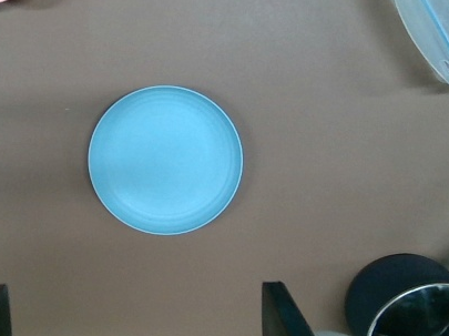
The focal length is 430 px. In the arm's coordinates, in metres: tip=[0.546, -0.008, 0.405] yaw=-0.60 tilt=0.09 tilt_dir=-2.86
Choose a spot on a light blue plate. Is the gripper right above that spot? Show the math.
Light blue plate: pixel (165, 160)
Spot straight below the gripper: (172, 120)
Error right in the image: about -0.009 m
Error up in the image: about -0.052 m
Image right, in the arm's axes = (cos(yaw), sin(yaw)) = (cos(-0.60), sin(-0.60)) = (0.825, -0.565)
Image up, in the arm's axes = (-sin(yaw), cos(yaw)) = (0.565, 0.825)
Move = error right * image right + error up * image up = -0.009 * (0.825, -0.565) + (-0.052) * (0.565, 0.825) = (-0.037, -0.038) m
New position = tip + move = (0.546, -0.008) + (-0.037, -0.038) = (0.509, -0.046) m
Distance to move = sqrt((-0.037)^2 + (-0.038)^2) = 0.053 m
Lined up (within 0.02 m)? 0.053 >= 0.02, so no
